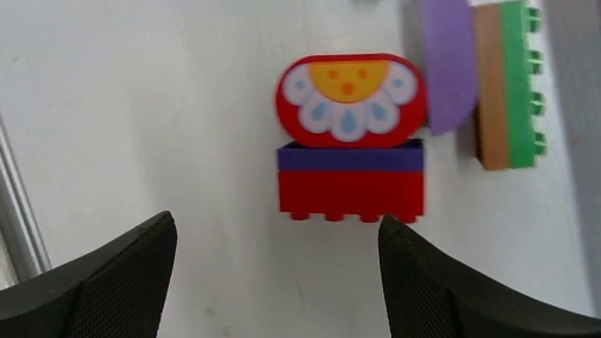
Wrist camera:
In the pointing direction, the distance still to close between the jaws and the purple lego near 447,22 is 0.08 meters.
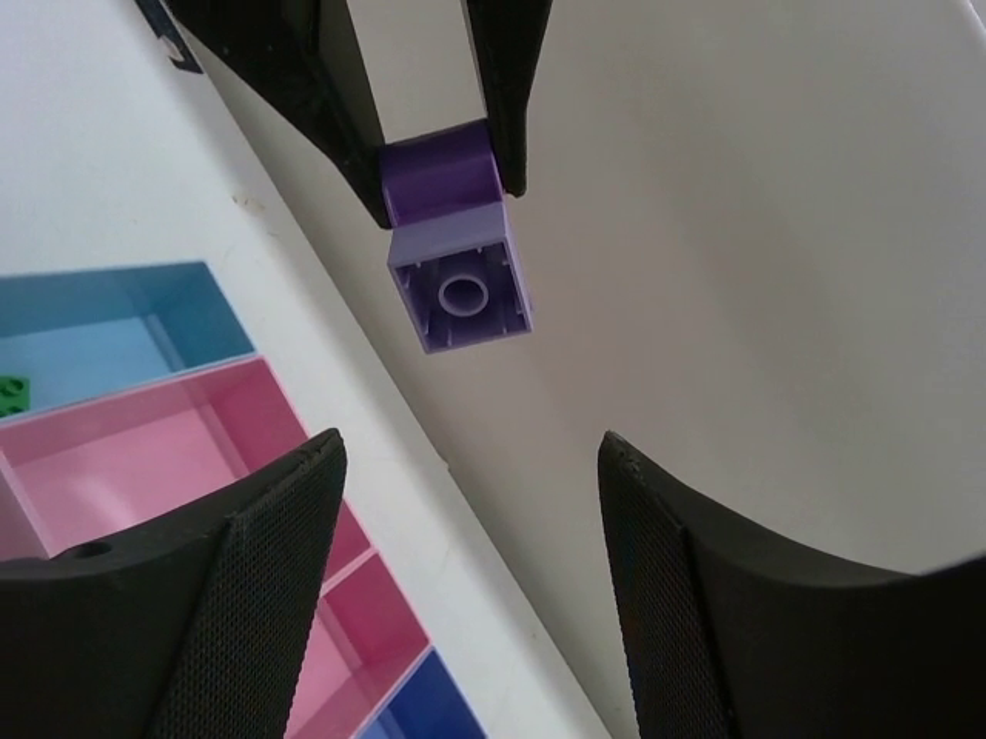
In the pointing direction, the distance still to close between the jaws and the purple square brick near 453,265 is 0.04 meters.
